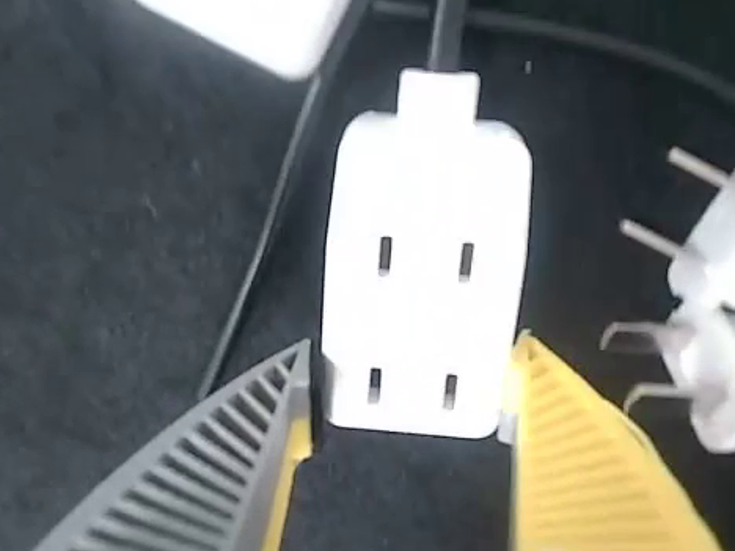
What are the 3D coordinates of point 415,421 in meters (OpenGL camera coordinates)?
(0.007, -0.022, -0.110)

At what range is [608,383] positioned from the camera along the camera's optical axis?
13.0 centimetres

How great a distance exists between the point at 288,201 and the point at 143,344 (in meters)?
0.038

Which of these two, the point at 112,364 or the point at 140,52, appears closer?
the point at 140,52

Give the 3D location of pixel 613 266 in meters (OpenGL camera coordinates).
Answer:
(0.041, 0.002, -0.121)

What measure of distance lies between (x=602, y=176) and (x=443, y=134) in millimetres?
34

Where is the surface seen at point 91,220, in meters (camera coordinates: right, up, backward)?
(-0.047, 0.009, -0.120)

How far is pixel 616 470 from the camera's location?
0.090m

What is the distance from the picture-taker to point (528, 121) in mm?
113

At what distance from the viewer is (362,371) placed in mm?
107

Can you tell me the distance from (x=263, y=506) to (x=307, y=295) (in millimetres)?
40

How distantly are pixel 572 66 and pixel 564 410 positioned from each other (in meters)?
0.052

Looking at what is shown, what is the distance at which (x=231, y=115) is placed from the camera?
113mm

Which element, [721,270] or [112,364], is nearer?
[721,270]

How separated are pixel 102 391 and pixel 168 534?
0.056 metres

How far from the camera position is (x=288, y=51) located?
0.088m

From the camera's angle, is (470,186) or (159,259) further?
(159,259)

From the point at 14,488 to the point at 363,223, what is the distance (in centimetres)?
9.5

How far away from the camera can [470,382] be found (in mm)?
107

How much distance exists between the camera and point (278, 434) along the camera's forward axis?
0.337 feet

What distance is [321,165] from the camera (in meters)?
0.116
